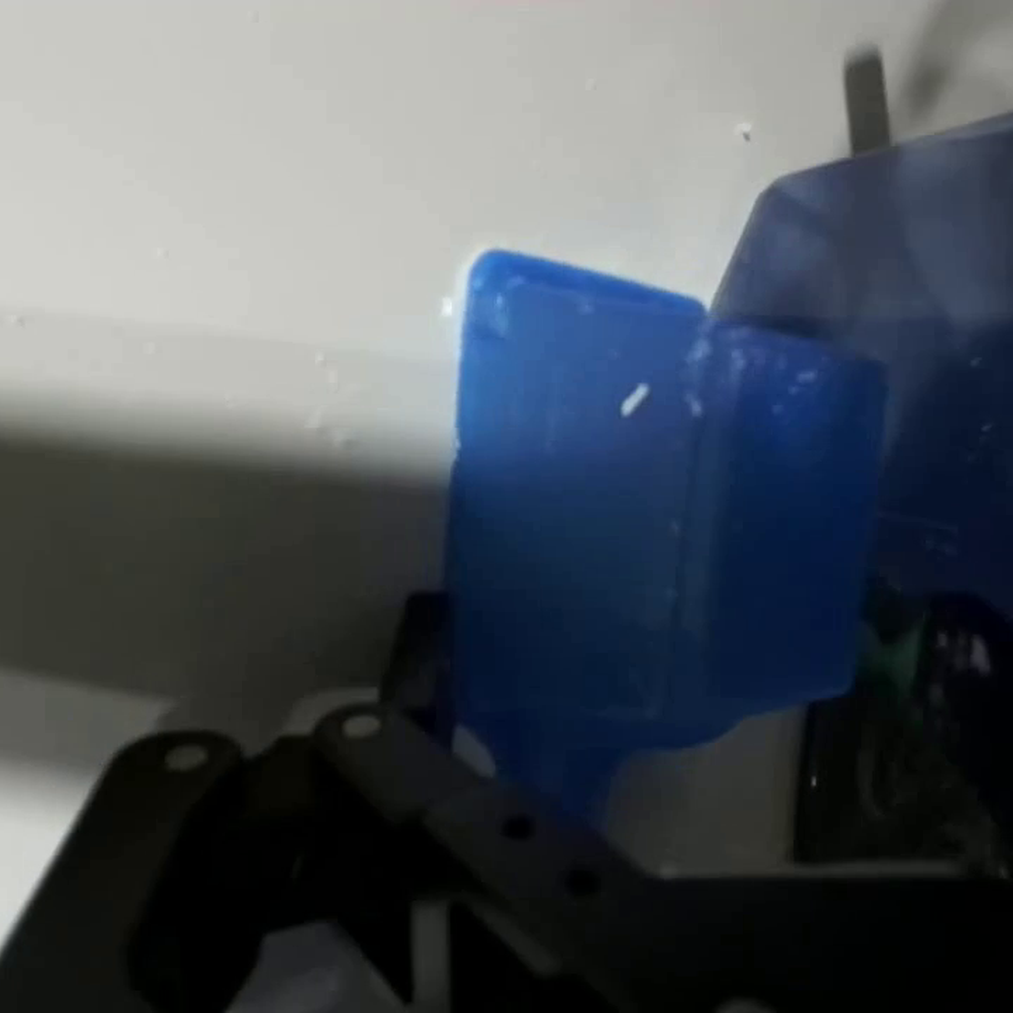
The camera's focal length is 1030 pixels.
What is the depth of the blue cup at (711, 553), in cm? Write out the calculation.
Actual size ≈ 6.5 cm
Opposite edges: (449, 521), (861, 572)
Size in pixels = √((861 − 449)² + (572 − 521)²) = 415 px
Distance from the camera = focal length × actual size ÷ size in pixels = 1030 × 6.5 ÷ 415 = 16.1 cm
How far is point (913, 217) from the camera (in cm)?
19.6
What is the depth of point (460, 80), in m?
0.155
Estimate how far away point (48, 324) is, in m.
0.120
